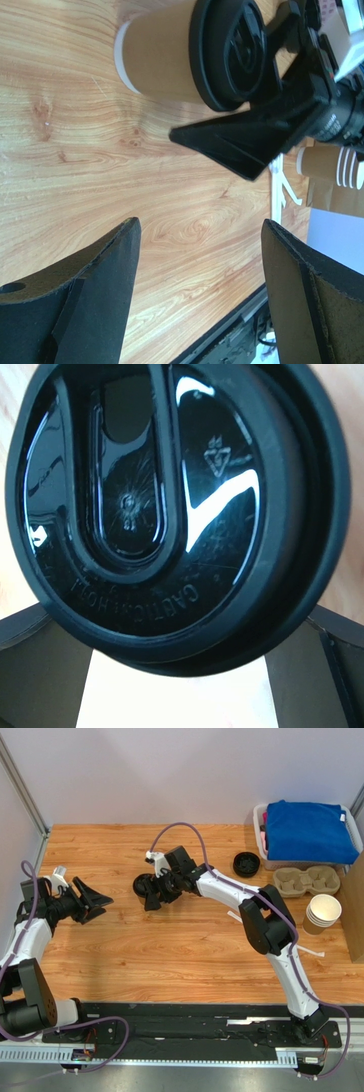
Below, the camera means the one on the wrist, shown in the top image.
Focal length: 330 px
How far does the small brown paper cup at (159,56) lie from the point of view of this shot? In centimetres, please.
It's roughly 23.5cm from the lens.
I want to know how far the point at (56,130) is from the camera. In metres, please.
Roughly 0.240m.
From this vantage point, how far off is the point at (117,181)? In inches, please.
11.6in from the camera.
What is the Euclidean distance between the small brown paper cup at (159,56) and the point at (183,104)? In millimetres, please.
~123mm
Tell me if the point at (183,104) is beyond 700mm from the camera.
Nope
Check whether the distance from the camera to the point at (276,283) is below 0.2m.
Yep
